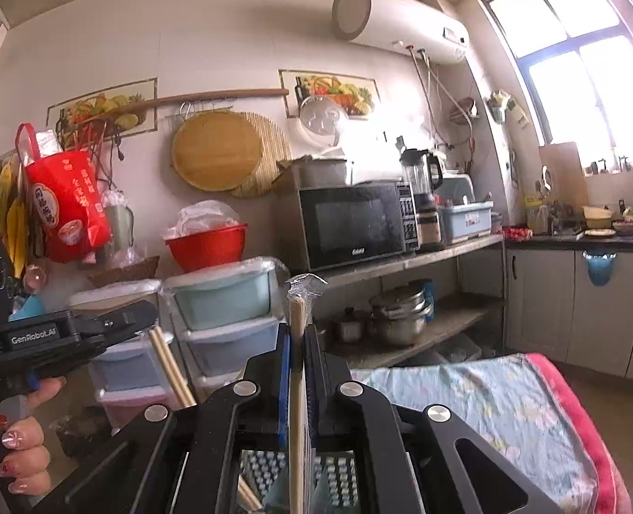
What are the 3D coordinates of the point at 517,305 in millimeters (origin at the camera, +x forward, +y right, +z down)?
(1254, 1107, 254)

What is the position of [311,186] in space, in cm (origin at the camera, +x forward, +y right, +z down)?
(88.6, -1.3, -22.6)

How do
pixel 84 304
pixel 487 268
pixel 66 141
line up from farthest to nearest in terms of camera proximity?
pixel 487 268, pixel 66 141, pixel 84 304

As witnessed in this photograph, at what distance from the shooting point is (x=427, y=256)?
1.032m

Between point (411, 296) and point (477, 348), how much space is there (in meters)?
0.507

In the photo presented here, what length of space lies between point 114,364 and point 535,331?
1869 mm

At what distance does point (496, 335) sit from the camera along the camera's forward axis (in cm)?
134.1

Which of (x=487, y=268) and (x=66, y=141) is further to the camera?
(x=487, y=268)

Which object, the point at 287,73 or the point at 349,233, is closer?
the point at 349,233

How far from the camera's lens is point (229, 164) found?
107.0cm

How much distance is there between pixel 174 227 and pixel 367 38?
1.365 meters

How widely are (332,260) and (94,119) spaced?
3.879 ft

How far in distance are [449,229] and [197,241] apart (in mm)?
1036

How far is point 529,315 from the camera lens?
1185 millimetres

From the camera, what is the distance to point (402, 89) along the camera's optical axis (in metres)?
1.485

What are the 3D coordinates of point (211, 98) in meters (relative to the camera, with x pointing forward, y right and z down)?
(1.053, -0.452, -0.708)

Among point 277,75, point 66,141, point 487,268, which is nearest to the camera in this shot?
point 66,141

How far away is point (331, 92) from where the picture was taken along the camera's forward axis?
4.276ft

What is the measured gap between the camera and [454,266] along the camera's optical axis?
162.5cm

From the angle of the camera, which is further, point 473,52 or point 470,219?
point 473,52

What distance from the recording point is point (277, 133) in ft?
3.834

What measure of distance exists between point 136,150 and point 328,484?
1247 mm

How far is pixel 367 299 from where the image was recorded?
4.427 ft
